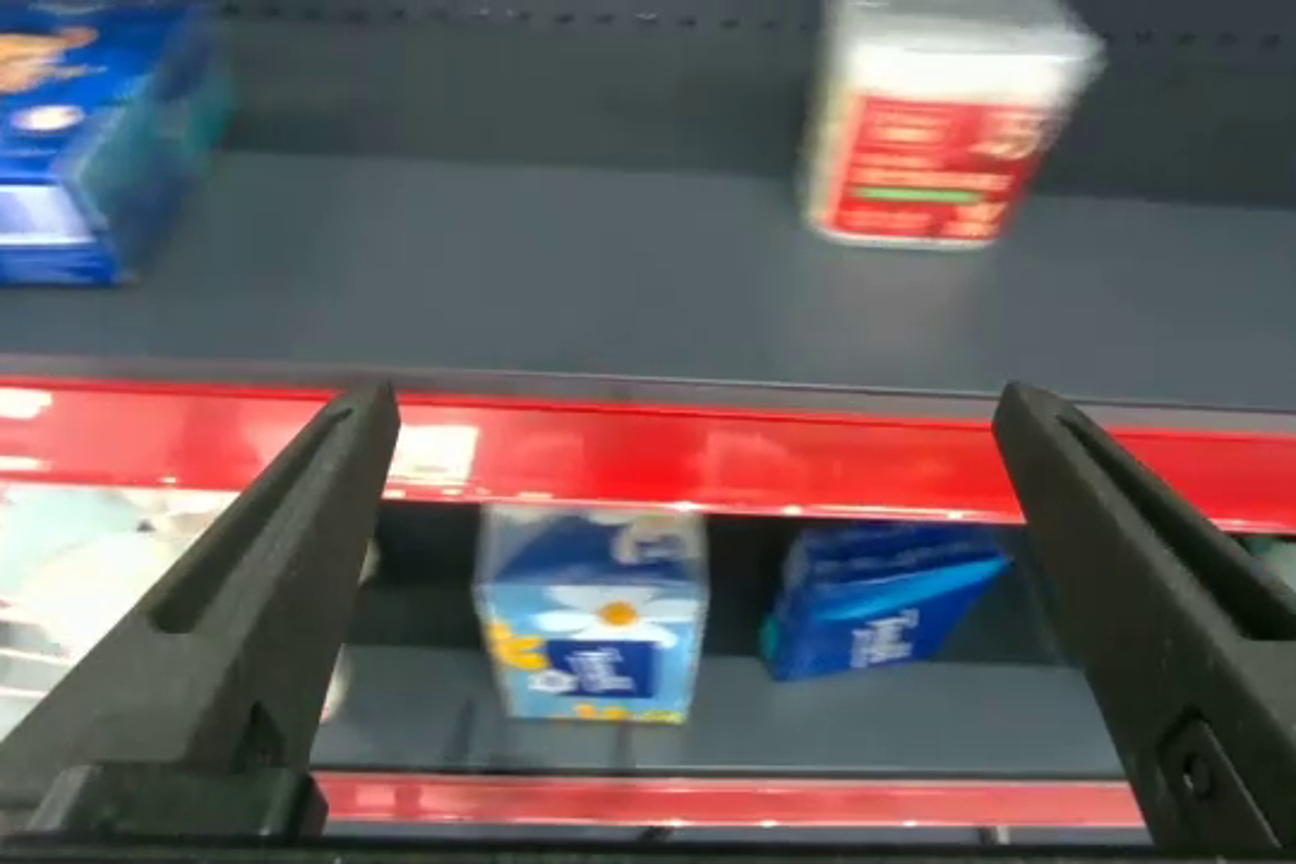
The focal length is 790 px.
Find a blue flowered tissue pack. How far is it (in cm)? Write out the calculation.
Position in the image: (591, 574)
Edges: (477, 610), (703, 618)
Apparent span = √((703 − 477)² + (618 − 610)²) = 226 px
Physical span ≈ 13.8 cm
Depth = focal length × physical span / apparent span = 790 × 13.8 / 226 = 48.2 cm
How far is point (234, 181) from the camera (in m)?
0.347
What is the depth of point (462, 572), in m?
0.689
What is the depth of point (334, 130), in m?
0.381
